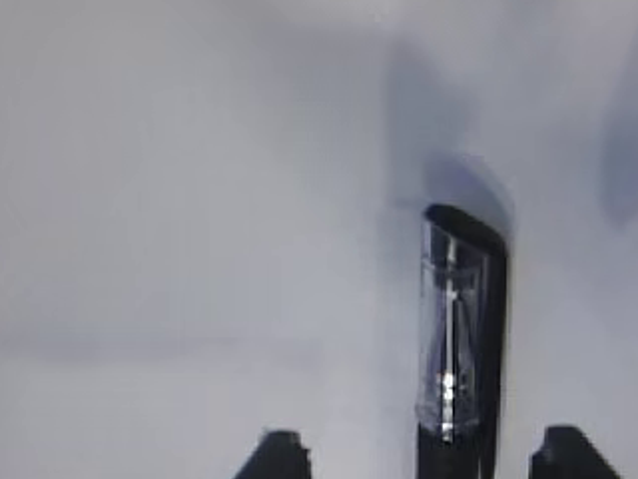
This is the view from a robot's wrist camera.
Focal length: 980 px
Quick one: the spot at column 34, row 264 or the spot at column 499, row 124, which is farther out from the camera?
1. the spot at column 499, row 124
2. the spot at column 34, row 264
2. the spot at column 34, row 264
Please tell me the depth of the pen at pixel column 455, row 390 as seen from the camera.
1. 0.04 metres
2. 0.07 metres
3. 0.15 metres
3. 0.15 metres
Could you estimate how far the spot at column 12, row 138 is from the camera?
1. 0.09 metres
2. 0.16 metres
2. 0.16 metres
